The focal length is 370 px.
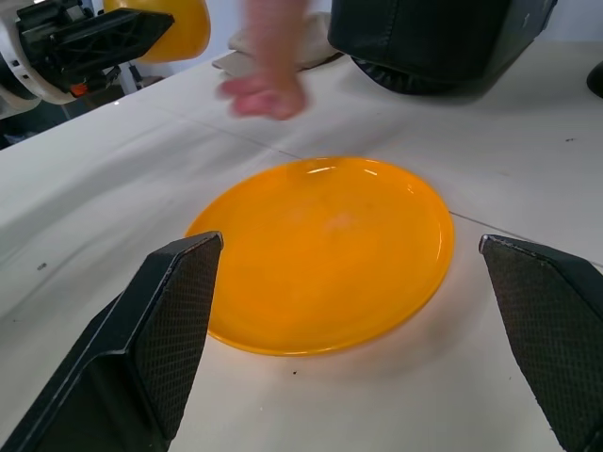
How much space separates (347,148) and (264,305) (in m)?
0.221

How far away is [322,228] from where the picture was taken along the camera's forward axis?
0.293 meters

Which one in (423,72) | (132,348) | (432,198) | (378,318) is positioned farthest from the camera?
(423,72)

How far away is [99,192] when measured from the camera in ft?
1.396

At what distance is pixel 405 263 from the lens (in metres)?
0.247

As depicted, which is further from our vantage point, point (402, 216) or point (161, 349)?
point (402, 216)

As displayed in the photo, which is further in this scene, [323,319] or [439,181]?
[439,181]

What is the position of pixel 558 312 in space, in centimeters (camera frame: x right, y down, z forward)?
(5.1, 1.7, 7.2)

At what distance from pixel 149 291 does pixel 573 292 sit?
0.254ft

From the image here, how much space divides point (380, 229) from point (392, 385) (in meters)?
0.120

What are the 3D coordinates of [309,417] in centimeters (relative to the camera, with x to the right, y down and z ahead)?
(0.7, 9.8, 18.9)

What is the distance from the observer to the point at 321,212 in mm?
308

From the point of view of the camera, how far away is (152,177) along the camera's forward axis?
43.0 centimetres

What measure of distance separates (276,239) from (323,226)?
1.52 inches

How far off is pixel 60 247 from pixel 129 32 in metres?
0.223

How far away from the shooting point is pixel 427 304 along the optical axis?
22.5 centimetres

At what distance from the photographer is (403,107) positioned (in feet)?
1.477

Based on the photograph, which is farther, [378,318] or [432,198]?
[432,198]

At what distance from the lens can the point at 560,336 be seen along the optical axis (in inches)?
2.80

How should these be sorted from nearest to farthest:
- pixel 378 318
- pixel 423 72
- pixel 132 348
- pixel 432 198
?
pixel 132 348 → pixel 378 318 → pixel 432 198 → pixel 423 72

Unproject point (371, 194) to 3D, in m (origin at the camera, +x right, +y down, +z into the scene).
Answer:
(0.062, -0.026, 0.311)

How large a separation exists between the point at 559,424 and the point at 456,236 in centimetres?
21.0

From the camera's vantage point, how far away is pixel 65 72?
25.0cm
